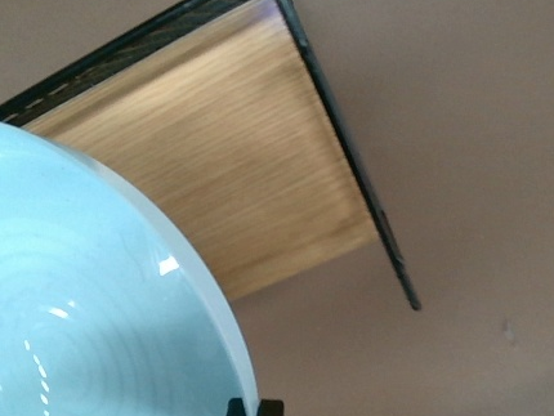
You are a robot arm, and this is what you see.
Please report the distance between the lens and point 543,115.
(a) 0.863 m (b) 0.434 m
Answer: b
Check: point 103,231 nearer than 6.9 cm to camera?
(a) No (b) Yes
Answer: a
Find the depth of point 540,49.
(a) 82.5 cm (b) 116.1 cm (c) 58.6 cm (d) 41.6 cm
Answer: d
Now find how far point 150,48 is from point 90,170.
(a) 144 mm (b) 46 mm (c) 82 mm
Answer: a
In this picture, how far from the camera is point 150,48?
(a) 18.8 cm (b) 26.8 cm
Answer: b
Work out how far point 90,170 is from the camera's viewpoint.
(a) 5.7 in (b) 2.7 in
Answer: a
